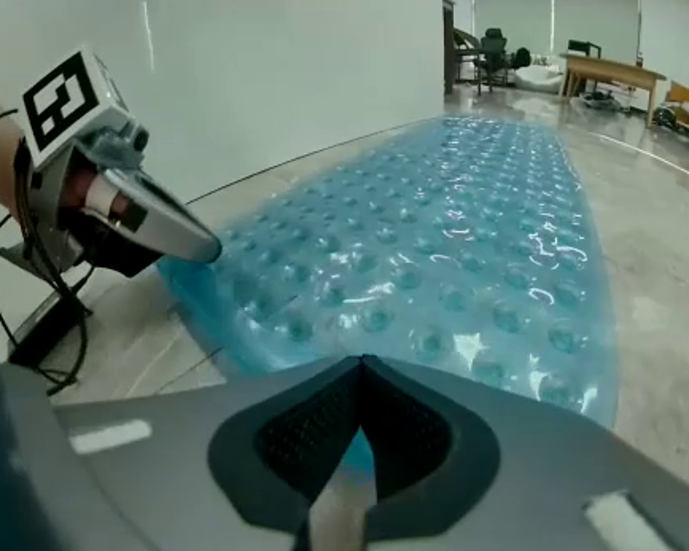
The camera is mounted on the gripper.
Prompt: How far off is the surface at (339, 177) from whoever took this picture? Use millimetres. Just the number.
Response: 373

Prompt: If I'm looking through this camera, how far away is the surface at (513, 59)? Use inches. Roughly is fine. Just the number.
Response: 115

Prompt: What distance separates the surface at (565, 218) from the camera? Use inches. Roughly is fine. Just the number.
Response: 8

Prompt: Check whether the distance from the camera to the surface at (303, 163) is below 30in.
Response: Yes.

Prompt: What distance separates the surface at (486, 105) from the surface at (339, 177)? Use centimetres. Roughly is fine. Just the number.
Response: 122

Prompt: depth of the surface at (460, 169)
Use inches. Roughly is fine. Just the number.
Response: 13

